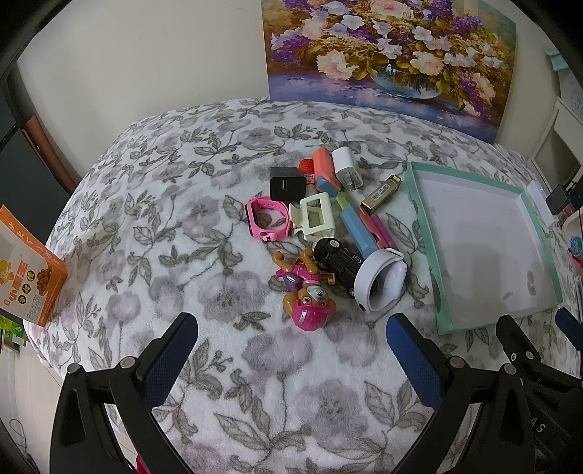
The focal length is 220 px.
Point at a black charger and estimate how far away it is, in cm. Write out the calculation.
Pixel: (286, 188)
Edges: (269, 185), (306, 185)
Apparent size = 306 - 269 = 37 px
Physical size ≈ 4.3 cm
Distance from the camera = focal length · physical size / apparent size = 220 · 4.3 / 37 = 25.6 cm
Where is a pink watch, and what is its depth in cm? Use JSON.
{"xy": [268, 219], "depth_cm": 27.5}
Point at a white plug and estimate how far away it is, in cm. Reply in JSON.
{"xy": [346, 168], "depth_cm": 25.9}
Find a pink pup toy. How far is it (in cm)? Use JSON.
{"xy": [310, 299], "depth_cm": 19.2}
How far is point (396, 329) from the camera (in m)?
0.097
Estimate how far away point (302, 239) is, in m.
0.257
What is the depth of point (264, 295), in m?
0.228
